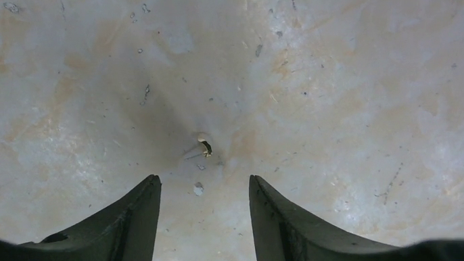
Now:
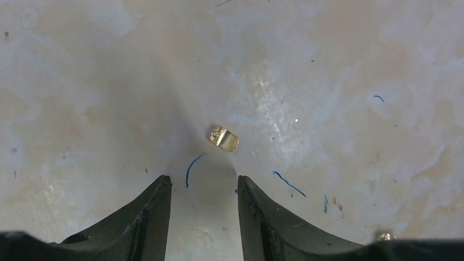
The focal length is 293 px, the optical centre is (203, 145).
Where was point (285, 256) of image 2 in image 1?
on the gripper
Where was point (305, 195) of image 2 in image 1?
out of view
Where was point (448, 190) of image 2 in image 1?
out of view
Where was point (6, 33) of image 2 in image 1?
out of view
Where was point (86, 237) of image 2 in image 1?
on the gripper
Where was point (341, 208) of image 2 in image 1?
out of view
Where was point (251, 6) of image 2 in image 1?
out of view
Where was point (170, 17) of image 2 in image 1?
out of view
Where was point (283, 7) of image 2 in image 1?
out of view
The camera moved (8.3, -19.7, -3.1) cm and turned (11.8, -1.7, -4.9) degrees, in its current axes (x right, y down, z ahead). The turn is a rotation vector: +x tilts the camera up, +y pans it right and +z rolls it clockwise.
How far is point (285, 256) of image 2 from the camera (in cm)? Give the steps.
Same point in image 1: it moves with the camera, so can't triangulate
Depth by eye ≈ 6.2 cm
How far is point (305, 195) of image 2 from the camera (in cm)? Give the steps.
Same point in image 1: out of view, so can't triangulate
Depth by eye ≈ 16.3 cm
